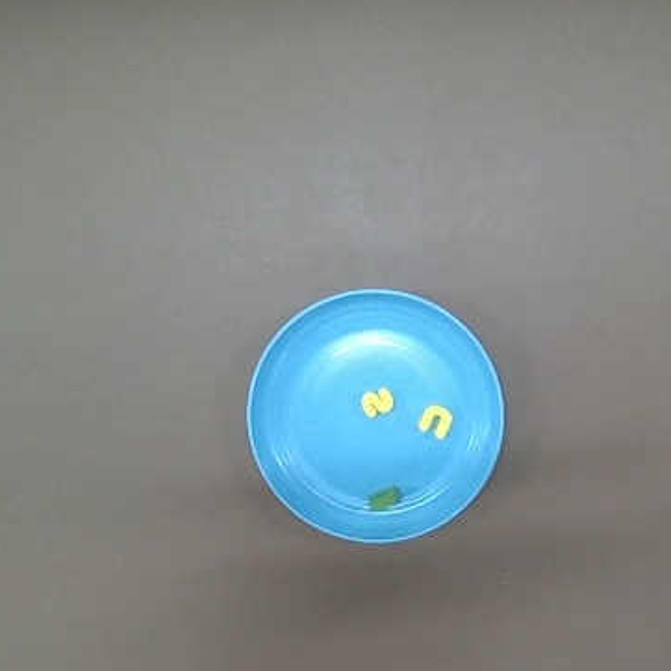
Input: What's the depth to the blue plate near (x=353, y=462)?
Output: It's 22.7 in away.
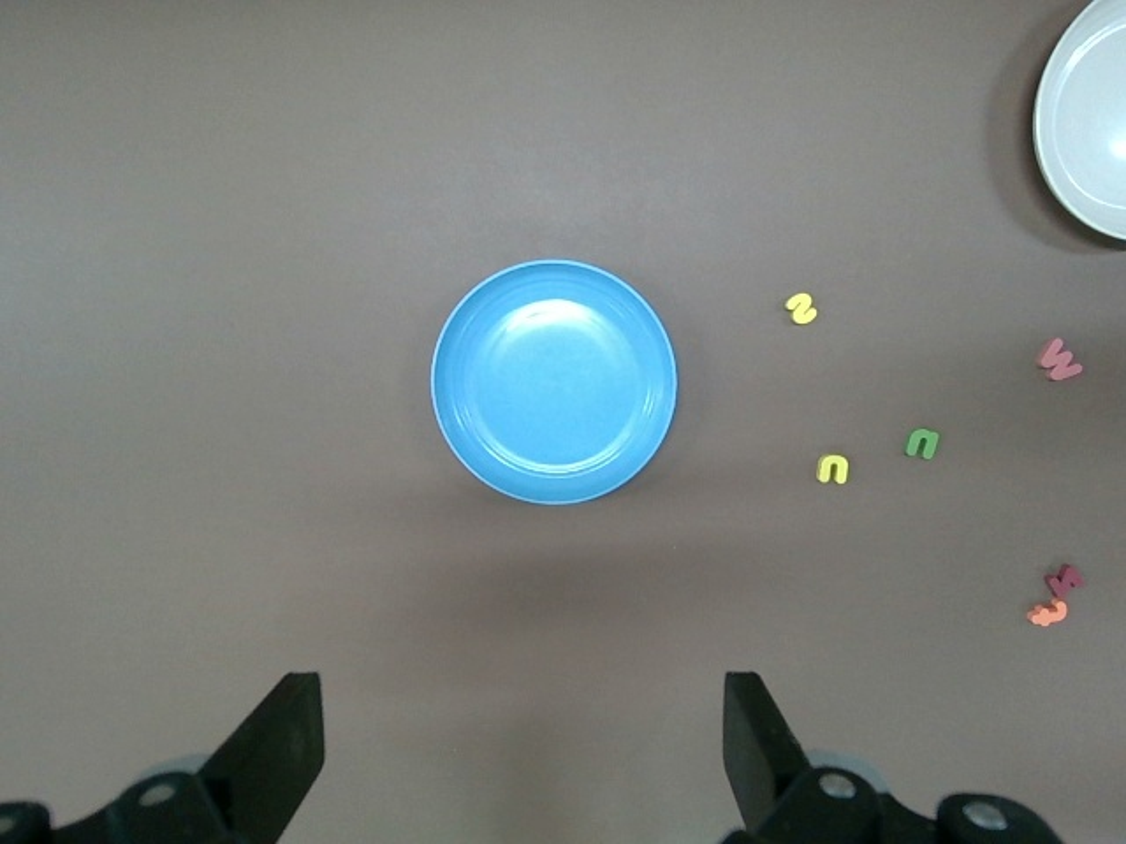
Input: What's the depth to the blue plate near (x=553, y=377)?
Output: It's 22.2 in away.
